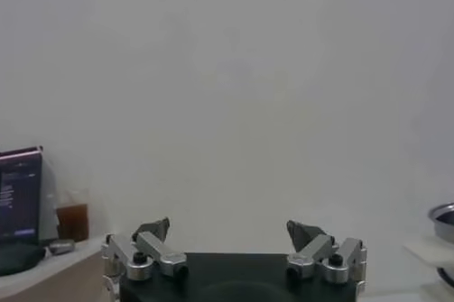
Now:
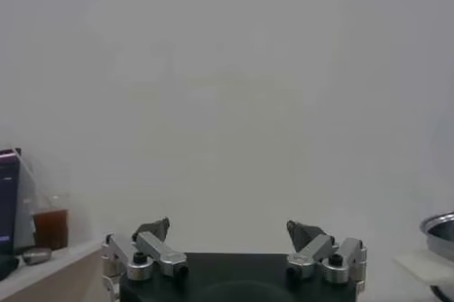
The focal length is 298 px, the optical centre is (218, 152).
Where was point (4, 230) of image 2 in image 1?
[29, 223]
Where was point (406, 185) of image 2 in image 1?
[417, 176]
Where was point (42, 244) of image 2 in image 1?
[65, 236]
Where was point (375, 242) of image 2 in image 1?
[387, 233]
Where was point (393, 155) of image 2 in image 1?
[404, 147]
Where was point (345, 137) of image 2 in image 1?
[355, 130]
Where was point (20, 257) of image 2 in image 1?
[46, 248]
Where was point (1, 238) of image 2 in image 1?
[27, 231]
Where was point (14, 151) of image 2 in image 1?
[38, 148]
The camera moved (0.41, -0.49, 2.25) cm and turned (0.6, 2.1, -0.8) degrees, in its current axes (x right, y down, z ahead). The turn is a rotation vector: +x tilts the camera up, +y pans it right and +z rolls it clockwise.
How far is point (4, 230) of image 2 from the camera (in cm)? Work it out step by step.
Match in image 1: (29, 223)
Lens distortion: small
With the camera's turn undone = (29, 223) rotated by (-0.6, -2.1, 0.8) degrees = (12, 225)
Shift in x = 12 - 4 = 8 px, too small to triangulate
Depth ≈ 70.1 cm
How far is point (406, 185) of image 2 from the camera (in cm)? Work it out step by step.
Match in image 1: (417, 176)
Lens distortion: small
With the camera's turn undone = (417, 176) rotated by (-0.6, -2.1, 0.8) degrees = (401, 181)
Shift in x = 401 - 406 = -5 px, too small to triangulate
Depth ≈ 64.3 cm
